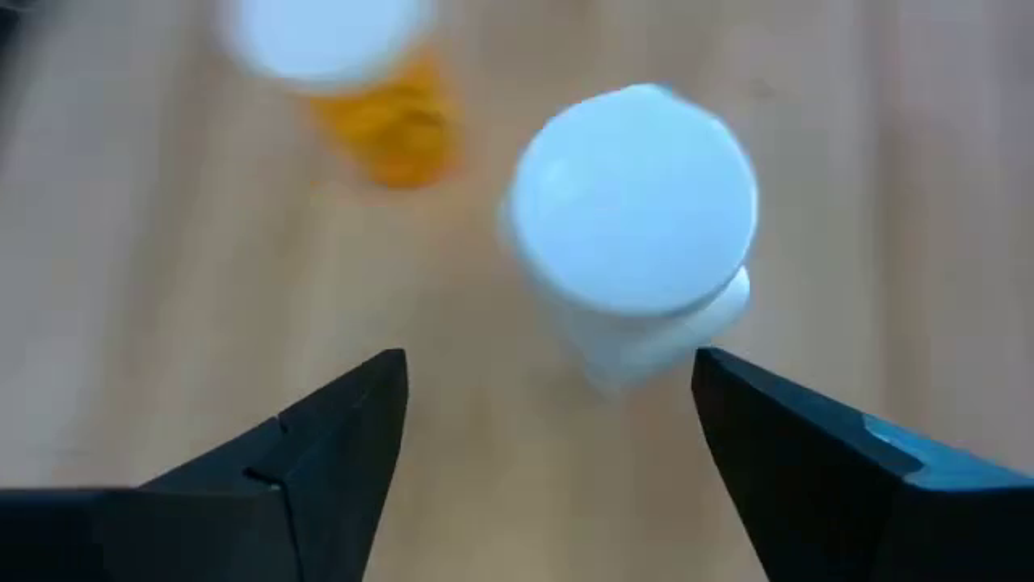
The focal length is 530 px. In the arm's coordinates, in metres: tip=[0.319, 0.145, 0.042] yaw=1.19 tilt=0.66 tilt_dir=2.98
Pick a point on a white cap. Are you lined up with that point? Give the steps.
White cap: pixel (637, 210)
Going straight down, the gripper lands at: (583, 404)
Error right in the picture ≈ 0.013 m
Error up in the picture ≈ 0.026 m
Picture right, in the arm's axes = (cos(yaw), sin(yaw)) = (cos(1.19), sin(1.19)) = (0.372, 0.928)
Picture up, in the arm's axes = (-sin(yaw), cos(yaw)) = (-0.928, 0.372)
Move = error right × picture right + error up × picture up = 0.013 × (0.372, 0.928) + 0.026 × (-0.928, 0.372) = (-0.019, 0.022) m
New position = tip + move = (0.319, 0.145) + (-0.019, 0.022) = (0.300, 0.167) m
Distance to move = √((-0.019)² + 0.022²) = 0.029 m
Lined up (within 0.02 m)? 0.029 ≥ 0.02, so no
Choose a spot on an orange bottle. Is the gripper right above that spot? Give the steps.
Orange bottle: pixel (375, 99)
Going straight down, the gripper lands at: (583, 404)
Error right in the picture ≈ -0.048 m
Error up in the picture ≈ 0.071 m
Picture right, in the arm's axes = (cos(yaw), sin(yaw)) = (cos(1.19), sin(1.19)) = (0.372, 0.928)
Picture up, in the arm's axes = (-sin(yaw), cos(yaw)) = (-0.928, 0.372)
Move = error right × picture right + error up × picture up = -0.048 × (0.372, 0.928) + 0.071 × (-0.928, 0.372) = (-0.084, -0.018) m
New position = tip + move = (0.319, 0.145) + (-0.084, -0.018) = (0.235, 0.127) m
Distance to move = √((-0.084)² + (-0.018)²) = 0.086 m
Lined up (within 0.02 m)? 0.086 ≥ 0.02, so no
